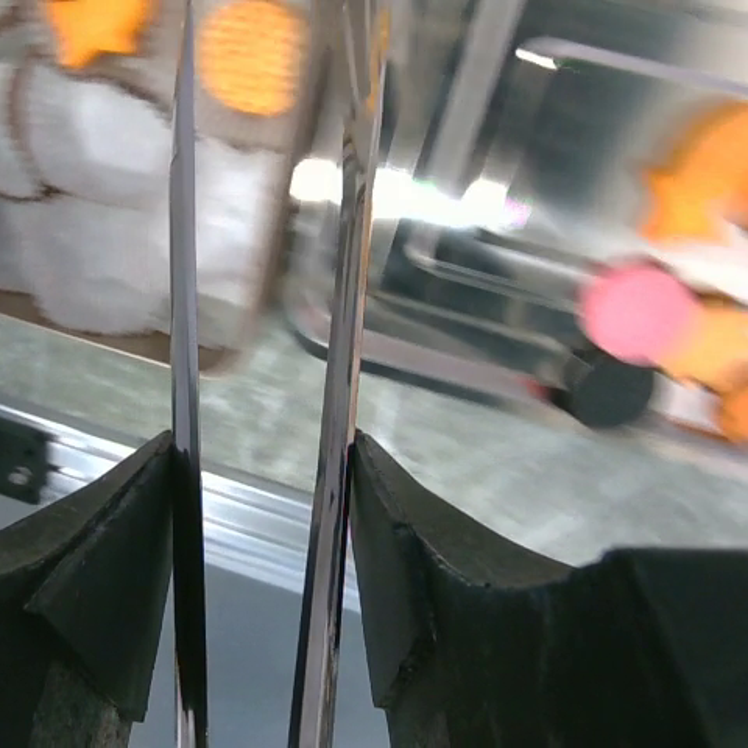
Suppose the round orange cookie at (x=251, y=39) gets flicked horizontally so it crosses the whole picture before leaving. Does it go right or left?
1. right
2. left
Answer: 1. right
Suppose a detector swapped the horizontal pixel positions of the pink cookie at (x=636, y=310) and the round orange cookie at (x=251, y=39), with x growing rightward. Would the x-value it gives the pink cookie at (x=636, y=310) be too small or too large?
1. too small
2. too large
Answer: 1. too small
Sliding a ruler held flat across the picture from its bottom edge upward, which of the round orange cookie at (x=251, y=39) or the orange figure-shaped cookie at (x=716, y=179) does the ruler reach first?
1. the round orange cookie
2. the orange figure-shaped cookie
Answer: 2. the orange figure-shaped cookie
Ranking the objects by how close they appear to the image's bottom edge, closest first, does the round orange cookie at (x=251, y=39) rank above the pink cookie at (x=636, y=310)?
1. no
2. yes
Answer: 1. no
